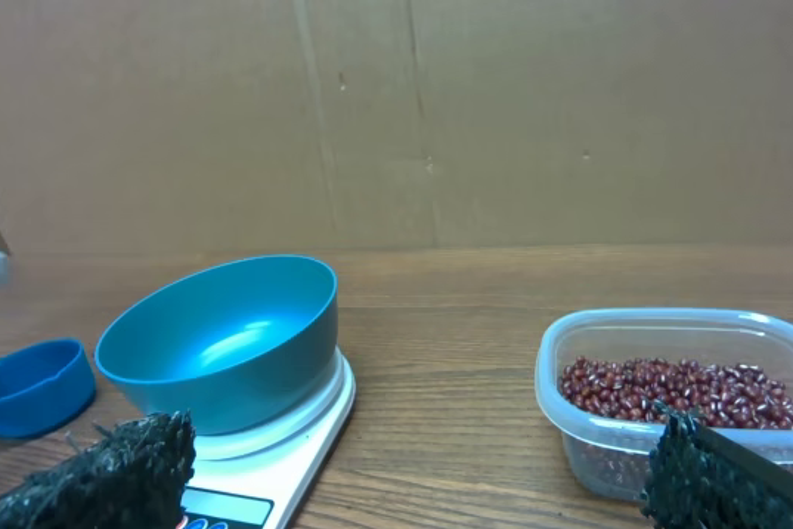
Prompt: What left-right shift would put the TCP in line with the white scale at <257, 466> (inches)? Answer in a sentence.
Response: The lateral shift required before the jaws line up with the white scale is 4.4 inches left.

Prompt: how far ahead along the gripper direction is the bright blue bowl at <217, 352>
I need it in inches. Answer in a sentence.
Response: The along-axis distance from the fingertips to the bright blue bowl at <217, 352> works out to 10.4 inches.

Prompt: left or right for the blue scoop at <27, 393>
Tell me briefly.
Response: The blue scoop at <27, 393> lies to the gripper's left.

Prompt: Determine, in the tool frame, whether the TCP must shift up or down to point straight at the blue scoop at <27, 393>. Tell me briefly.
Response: Shift down.

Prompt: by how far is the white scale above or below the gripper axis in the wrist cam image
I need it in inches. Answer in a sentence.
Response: To line the gripper up with the white scale in its own frame, it must move 7.0 inches down.

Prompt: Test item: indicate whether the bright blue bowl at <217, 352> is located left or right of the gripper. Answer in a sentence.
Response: With the gripper as reference, the bright blue bowl at <217, 352> sits to the left.

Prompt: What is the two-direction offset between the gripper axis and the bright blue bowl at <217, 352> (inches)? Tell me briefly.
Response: You'd move 7.1 inches left and 6.5 inches down.

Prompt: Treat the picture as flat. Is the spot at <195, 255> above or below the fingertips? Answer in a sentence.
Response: The spot at <195, 255> appears above the fingertips in the picture.

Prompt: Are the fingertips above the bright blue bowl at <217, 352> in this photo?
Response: No.

